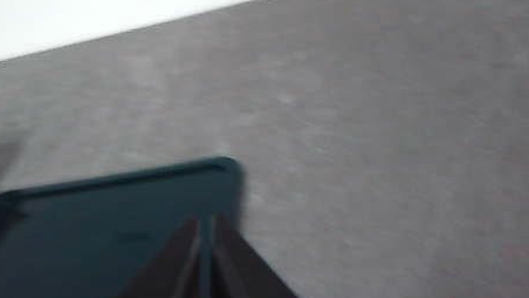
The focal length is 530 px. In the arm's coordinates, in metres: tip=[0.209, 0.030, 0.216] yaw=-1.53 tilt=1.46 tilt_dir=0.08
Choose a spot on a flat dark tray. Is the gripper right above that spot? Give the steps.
Flat dark tray: at (88, 249)
Spot straight below the gripper: below the image
Offset right in the image ≈ -0.162 m
Offset up in the image ≈ 0.229 m
Image right, in the arm's axes = (cos(yaw), sin(yaw)) = (cos(-1.53), sin(-1.53)) = (0.041, -0.999)
Image up, in the arm's axes = (-sin(yaw), cos(yaw)) = (0.999, 0.041)
Move = offset right × image right + offset up × image up = -0.162 × (0.041, -0.999) + 0.229 × (0.999, 0.041) = (0.222, 0.171) m
Goal = tip + move = (0.209, 0.030) + (0.222, 0.171) = (0.431, 0.201) m
Distance to move = √(0.222² + 0.171²) = 0.280 m
Lined up (within 0.02 m)? 0.280 ≥ 0.02, so no
